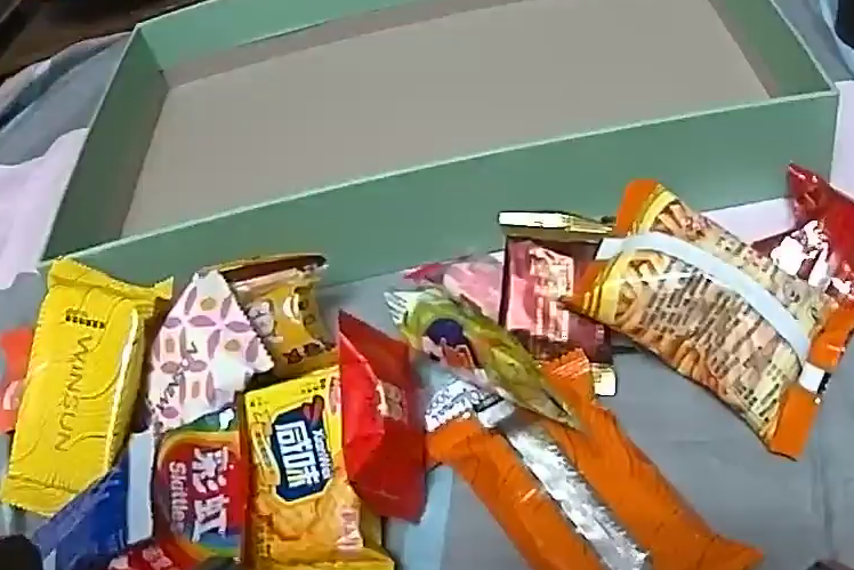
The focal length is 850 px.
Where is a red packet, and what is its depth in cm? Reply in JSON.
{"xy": [377, 383], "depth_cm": 29.7}
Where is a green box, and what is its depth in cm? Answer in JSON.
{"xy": [364, 110], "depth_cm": 48.6}
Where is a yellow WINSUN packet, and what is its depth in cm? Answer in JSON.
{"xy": [86, 362], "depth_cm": 33.3}
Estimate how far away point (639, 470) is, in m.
0.29
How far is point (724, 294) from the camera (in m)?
0.30
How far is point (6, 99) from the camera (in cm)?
59.1
